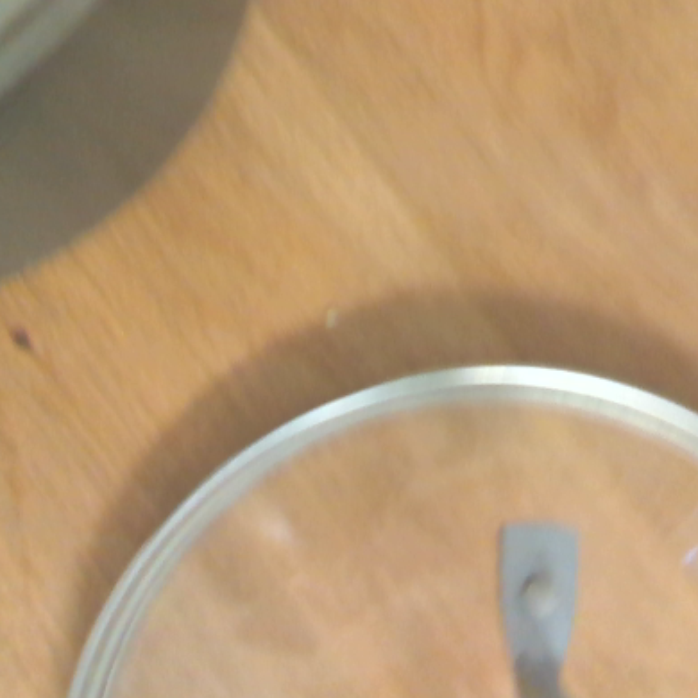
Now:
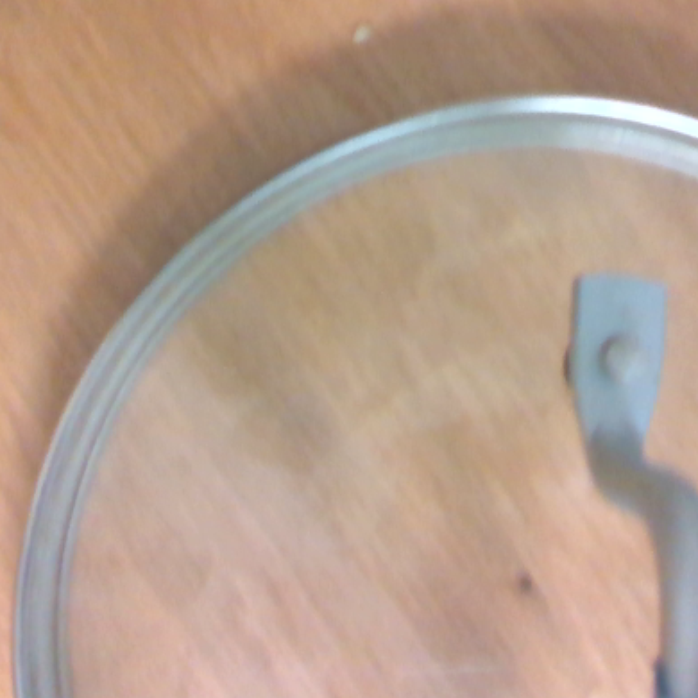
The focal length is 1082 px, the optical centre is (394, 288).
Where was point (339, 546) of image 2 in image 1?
out of view
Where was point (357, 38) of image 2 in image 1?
[327, 320]
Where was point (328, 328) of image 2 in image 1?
[306, 559]
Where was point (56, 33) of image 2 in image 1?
[86, 324]
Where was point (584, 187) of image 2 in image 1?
[520, 434]
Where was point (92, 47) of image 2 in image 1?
[115, 334]
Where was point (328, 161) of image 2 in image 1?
[303, 425]
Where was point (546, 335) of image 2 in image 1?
[491, 561]
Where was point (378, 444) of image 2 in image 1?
[350, 659]
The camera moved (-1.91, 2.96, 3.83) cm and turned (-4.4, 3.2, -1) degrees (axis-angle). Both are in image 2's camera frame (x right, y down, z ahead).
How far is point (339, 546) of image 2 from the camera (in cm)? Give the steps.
In image 1: out of view, so can't triangulate
Depth by eye ≈ 17.7 cm
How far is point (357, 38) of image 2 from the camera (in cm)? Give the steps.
In image 1: (327, 320)
Lens distortion: small
Corrected for the turn = (327, 320) rotated by (4.4, -3.2, 1) degrees = (266, 235)
Disparity in y = 235 − 38 = 197 px
Pixels from centre = 235 − 288 = -53 px
Depth = (focal length × move down − pixels from centre × move ahead) / disparity = (1082 × 2.96 − (-53) × 3.83) / 197 = (3202.72 − (-202.99)) / 197 = 3405.71 / 197 = 17.3 cm
